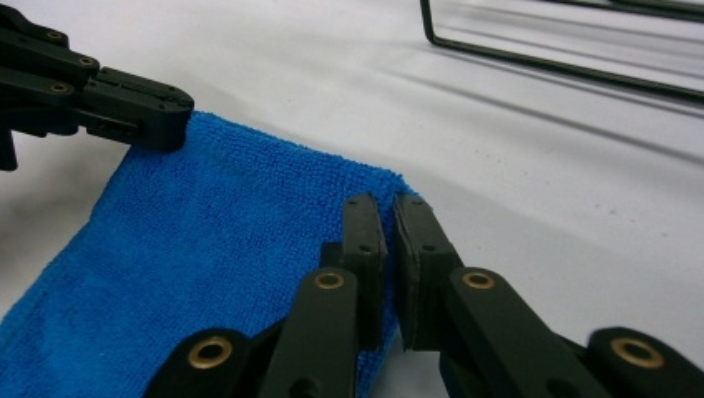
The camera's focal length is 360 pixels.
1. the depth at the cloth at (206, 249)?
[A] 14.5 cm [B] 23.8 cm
A
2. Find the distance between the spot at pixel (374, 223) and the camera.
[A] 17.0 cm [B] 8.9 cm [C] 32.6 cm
B
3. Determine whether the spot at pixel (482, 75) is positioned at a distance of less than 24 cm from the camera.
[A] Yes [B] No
A
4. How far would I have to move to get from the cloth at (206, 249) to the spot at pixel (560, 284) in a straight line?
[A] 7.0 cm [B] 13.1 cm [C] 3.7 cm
B
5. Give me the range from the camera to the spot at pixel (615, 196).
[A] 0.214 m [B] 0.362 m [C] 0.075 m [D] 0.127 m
D
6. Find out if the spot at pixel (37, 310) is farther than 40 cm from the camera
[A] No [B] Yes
A
